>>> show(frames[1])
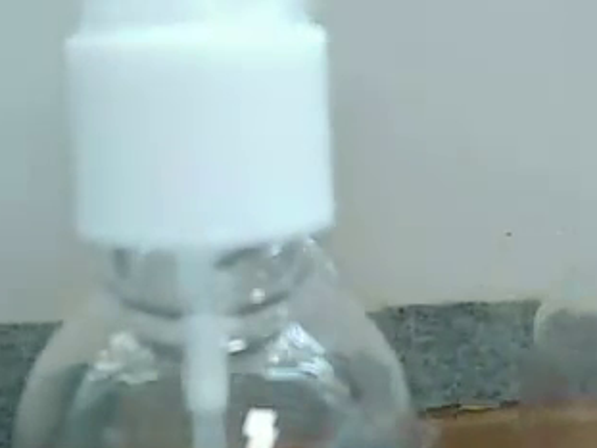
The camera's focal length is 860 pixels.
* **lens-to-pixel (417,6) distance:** 23.5 cm
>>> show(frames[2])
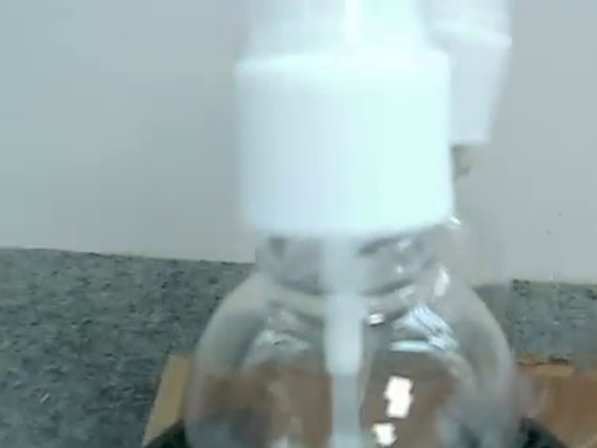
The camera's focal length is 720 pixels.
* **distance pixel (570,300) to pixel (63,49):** 19.4 cm
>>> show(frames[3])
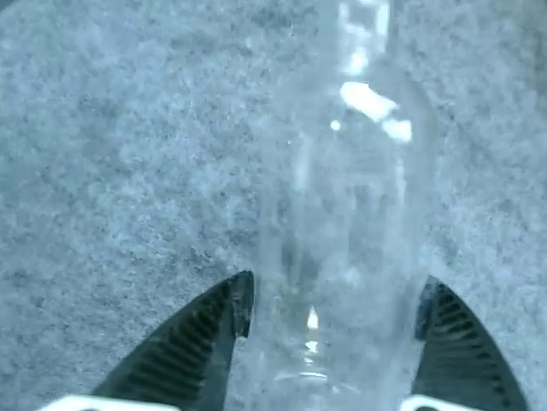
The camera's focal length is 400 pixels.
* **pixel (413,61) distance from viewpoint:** 19.0 cm
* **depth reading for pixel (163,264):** 19.5 cm
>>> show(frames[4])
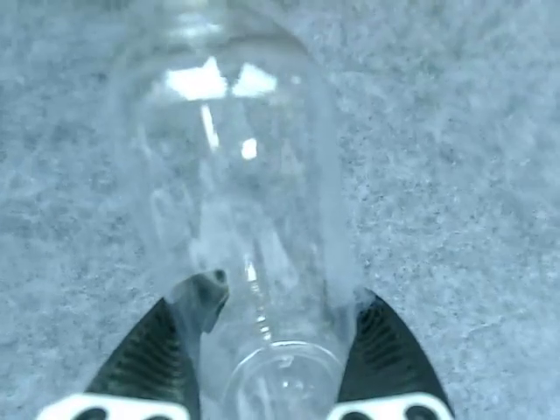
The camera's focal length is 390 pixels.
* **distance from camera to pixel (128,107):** 15.0 cm
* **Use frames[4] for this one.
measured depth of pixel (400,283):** 16.9 cm
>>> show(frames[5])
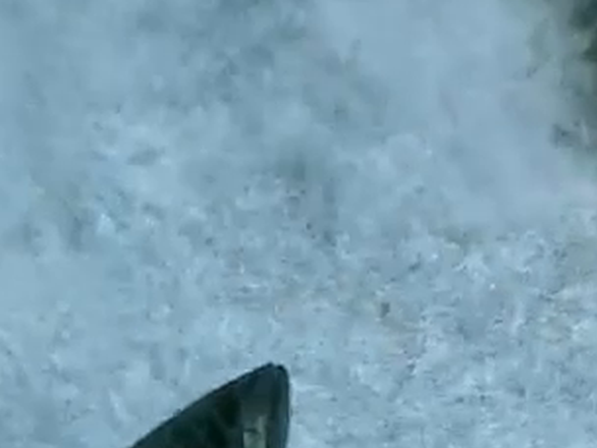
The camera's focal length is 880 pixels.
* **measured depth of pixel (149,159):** 15.8 cm
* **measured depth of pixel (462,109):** 16.1 cm
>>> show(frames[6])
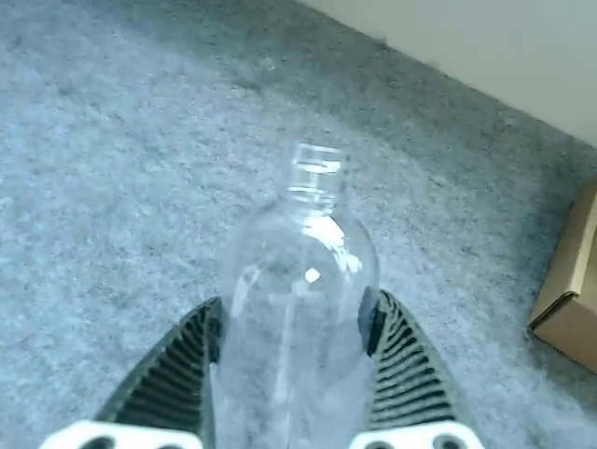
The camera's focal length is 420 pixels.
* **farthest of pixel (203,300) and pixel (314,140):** Pixel (314,140)
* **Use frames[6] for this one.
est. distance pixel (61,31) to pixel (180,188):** 22.3 cm
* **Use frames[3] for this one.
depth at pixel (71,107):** 19.8 cm
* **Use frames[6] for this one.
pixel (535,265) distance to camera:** 27.9 cm
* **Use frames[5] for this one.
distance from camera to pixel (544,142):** 16.4 cm
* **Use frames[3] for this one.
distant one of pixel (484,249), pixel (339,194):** Pixel (484,249)
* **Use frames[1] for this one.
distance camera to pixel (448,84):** 24.5 cm
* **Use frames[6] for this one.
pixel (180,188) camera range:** 26.8 cm
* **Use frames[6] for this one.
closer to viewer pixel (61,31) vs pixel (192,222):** Pixel (192,222)
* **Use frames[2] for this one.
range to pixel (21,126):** 26.0 cm
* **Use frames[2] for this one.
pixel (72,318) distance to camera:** 24.6 cm
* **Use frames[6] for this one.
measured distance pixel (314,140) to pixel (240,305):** 22.9 cm
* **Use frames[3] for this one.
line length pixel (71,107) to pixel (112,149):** 2.9 cm
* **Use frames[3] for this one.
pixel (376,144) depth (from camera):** 16.4 cm
